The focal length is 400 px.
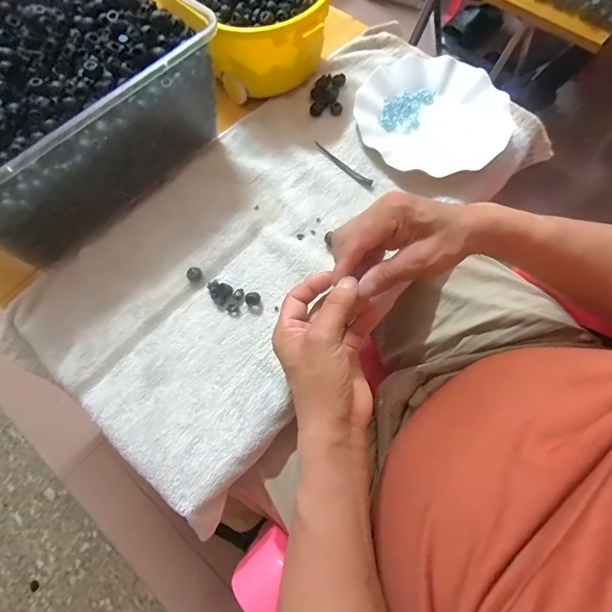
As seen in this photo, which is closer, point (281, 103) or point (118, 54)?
point (118, 54)

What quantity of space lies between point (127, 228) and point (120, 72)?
0.550 ft

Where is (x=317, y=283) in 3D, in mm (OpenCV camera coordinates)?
(10, -20, 351)

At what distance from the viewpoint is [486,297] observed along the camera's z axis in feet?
1.538

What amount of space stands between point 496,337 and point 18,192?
1.635ft

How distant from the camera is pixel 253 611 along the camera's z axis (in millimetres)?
323

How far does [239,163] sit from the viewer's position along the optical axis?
48.8cm

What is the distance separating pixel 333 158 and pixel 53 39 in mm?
314

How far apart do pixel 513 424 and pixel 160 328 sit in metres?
0.328

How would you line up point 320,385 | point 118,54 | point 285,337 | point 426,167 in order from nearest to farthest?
point 320,385, point 285,337, point 118,54, point 426,167

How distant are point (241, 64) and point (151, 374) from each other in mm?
365

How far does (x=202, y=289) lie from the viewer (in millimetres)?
421

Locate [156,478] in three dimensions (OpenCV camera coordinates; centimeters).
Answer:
(-13.3, 15.3, 35.6)

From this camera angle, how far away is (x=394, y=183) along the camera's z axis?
18.25 inches

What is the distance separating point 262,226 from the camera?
453 mm

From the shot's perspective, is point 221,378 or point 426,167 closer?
point 221,378

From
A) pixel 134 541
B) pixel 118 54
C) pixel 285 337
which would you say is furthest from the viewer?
pixel 134 541

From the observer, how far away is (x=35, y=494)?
0.841 metres

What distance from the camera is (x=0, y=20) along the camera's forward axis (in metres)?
0.424

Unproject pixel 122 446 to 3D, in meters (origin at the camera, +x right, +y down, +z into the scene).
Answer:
(-0.168, 0.129, 0.367)

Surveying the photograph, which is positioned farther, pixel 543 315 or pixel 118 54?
pixel 543 315

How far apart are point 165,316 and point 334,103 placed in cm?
33.5

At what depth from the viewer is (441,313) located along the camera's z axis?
18.69 inches
